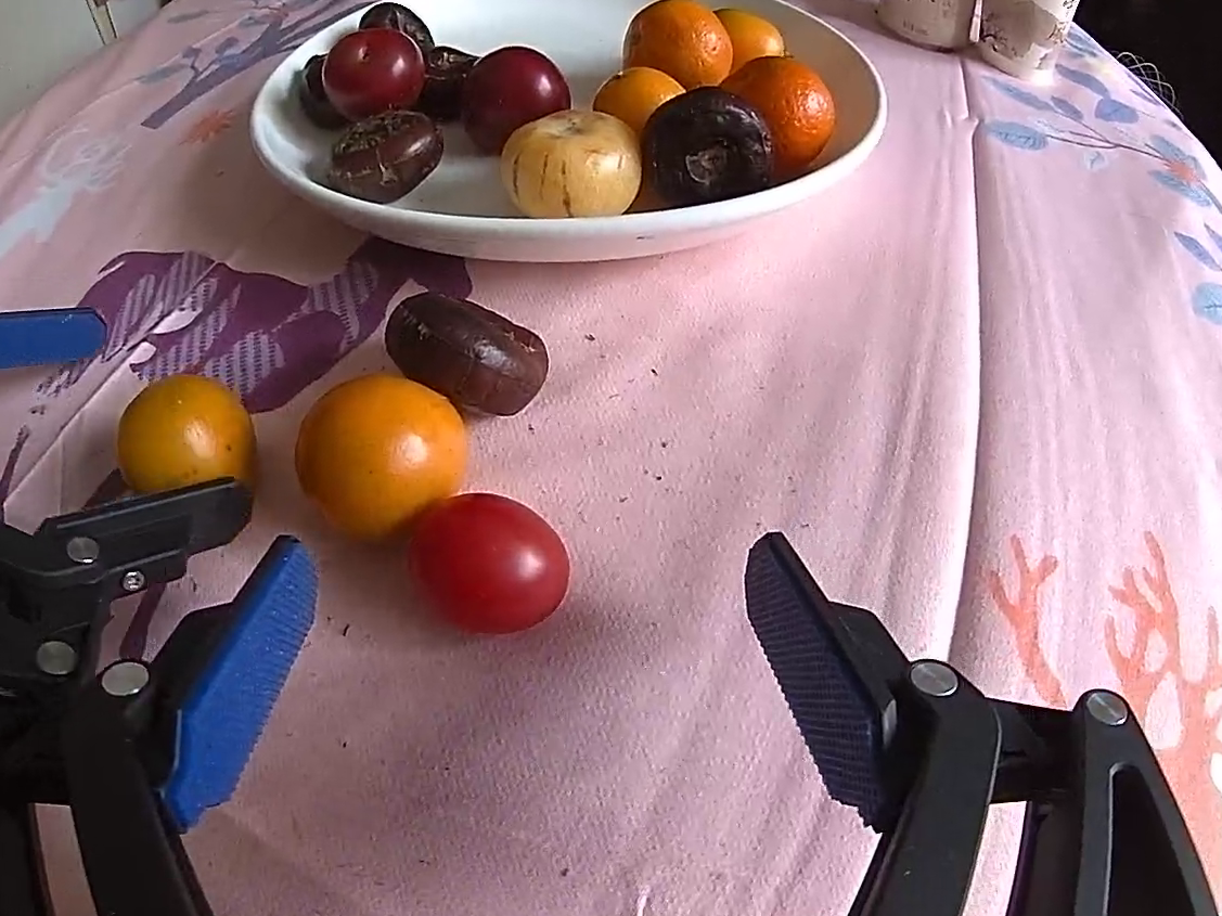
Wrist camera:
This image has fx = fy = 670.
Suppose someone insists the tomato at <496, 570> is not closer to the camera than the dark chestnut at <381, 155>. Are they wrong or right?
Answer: Wrong
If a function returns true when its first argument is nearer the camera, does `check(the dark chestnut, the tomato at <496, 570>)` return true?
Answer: No
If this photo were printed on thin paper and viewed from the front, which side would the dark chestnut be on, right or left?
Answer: Left
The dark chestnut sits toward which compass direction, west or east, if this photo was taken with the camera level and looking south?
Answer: East
